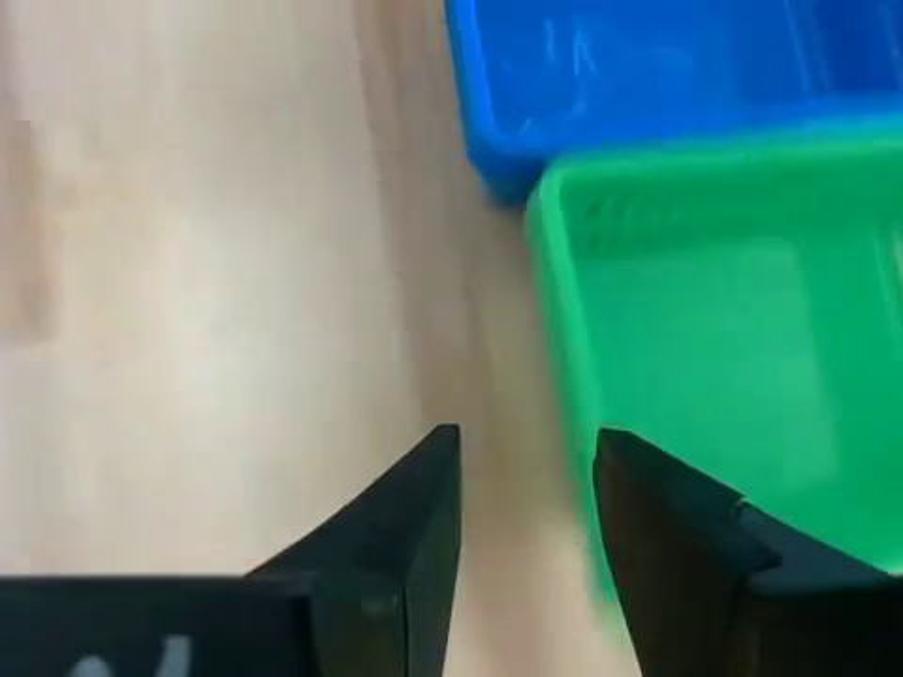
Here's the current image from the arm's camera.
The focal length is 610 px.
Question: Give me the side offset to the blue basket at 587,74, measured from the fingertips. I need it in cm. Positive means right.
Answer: 3

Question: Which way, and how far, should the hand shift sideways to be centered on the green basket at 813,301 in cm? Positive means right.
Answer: 11

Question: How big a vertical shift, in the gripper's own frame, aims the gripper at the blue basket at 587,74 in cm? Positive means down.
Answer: -7

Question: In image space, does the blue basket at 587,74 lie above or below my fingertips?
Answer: above

